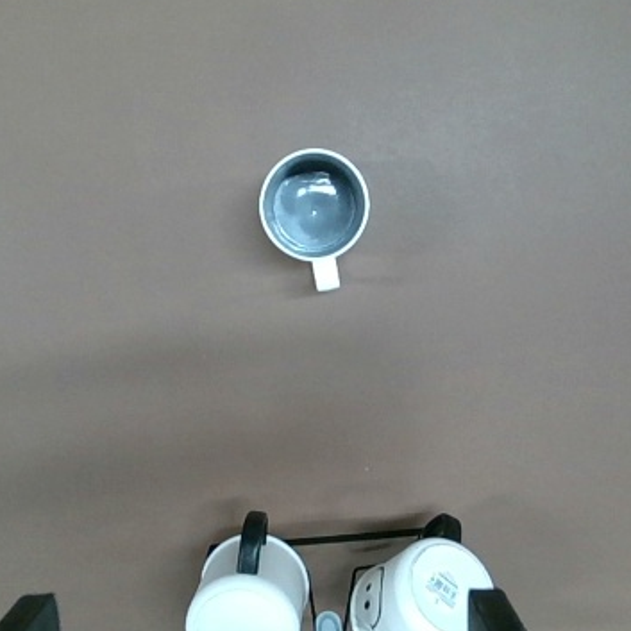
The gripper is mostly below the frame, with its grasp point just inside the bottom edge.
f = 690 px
| fingertip line-up move for the cup at 243,615 | 1.4in to the left, 6.9in down |
| the cup at 243,615 along-axis offset from the fingertips | 13.0in |
